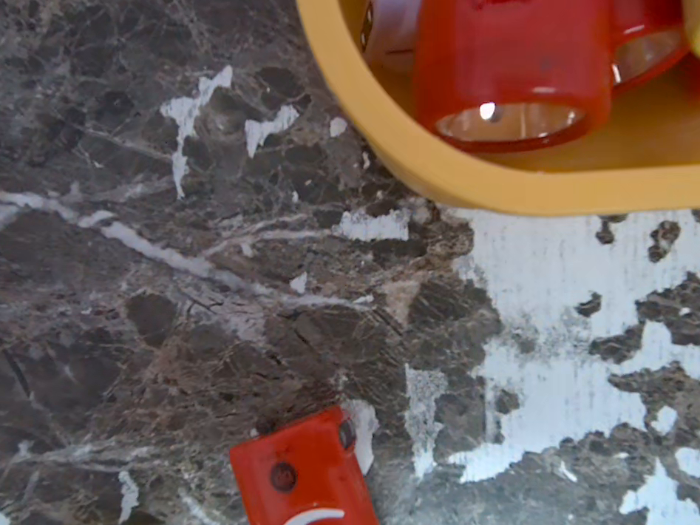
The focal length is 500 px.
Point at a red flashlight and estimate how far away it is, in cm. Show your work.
Location: (514, 12)
Endpoints: (419, 14), (610, 14)
Span in pixels = 610 − 419 = 191 px
Physical span ≈ 4.1 cm
Depth = focal length × physical span ÷ span in pixels = 500 × 4.1 ÷ 191 = 10.7 cm
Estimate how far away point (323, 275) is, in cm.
16.9
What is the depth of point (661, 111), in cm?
16.8
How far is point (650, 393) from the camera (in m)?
0.171
